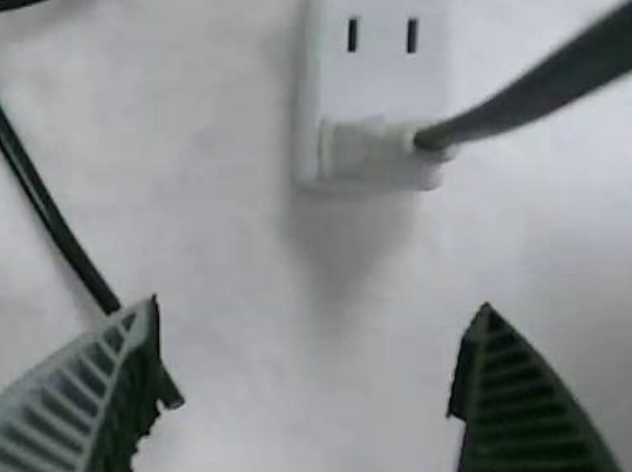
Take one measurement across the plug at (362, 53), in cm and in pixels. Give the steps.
Real span ≈ 3.0 cm
Endpoints: (301, 53), (447, 53)
Span in the image = 447 - 301 = 146 px
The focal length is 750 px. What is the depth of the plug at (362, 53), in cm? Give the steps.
Distance = focal length × real span / span in the image = 750 × 3.0 / 146 = 15.4 cm
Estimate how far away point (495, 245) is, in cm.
17.2
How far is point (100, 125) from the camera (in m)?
0.177
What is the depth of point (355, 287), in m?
0.175
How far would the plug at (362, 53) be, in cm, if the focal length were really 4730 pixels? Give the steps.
Distance = focal length × real span / span in the image = 4730 × 3.0 / 146 = 97.2 cm
